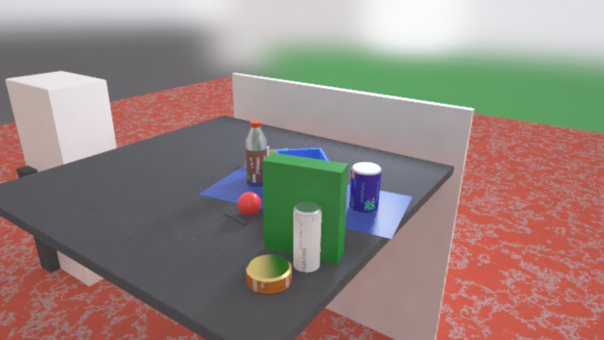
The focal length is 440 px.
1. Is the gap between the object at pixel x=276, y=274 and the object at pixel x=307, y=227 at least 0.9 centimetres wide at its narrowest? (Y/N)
Y
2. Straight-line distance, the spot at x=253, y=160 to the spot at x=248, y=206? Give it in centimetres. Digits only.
19.1
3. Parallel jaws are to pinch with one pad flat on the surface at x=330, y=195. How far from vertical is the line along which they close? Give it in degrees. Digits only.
90
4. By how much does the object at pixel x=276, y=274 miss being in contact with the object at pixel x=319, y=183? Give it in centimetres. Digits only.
5.8
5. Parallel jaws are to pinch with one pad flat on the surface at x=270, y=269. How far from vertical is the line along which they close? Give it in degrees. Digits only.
0
